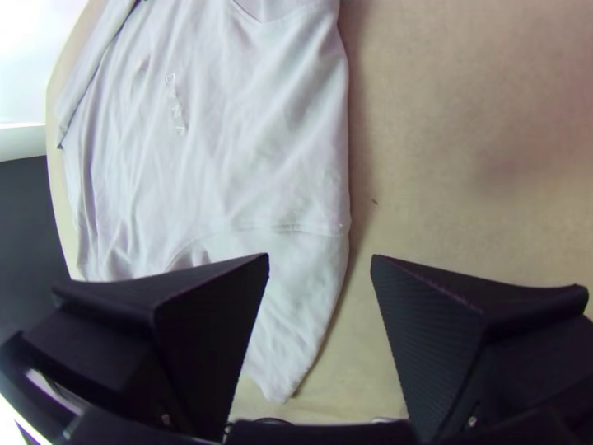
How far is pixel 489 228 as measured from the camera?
4.70 inches

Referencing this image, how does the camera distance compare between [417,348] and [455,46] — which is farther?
[455,46]

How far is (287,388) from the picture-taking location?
230 millimetres

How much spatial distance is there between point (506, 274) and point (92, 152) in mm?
489

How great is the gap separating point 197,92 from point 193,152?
0.048 m

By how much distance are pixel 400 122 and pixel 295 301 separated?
0.135 metres

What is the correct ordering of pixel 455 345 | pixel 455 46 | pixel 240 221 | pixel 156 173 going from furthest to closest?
pixel 156 173 > pixel 240 221 > pixel 455 46 > pixel 455 345

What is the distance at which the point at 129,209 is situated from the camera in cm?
29.4

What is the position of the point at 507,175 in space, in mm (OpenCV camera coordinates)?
(102, -20, 108)

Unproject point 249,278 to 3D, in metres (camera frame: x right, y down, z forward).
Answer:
(-0.016, 0.019, 0.092)

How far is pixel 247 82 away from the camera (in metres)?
0.169

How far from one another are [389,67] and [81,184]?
1.680ft

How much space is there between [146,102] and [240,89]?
0.131m

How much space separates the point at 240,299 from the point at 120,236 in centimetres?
32.7

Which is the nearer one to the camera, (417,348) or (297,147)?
(417,348)

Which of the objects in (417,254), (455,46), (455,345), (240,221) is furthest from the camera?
(240,221)

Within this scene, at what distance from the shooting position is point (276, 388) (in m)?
0.238

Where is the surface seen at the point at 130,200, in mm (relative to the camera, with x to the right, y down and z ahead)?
(-194, -20, 288)

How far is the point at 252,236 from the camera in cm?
19.9

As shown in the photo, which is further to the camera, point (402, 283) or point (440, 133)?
point (440, 133)

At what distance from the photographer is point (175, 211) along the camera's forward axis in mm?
242

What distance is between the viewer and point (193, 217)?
22.9 cm

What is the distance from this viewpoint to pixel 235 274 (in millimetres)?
82
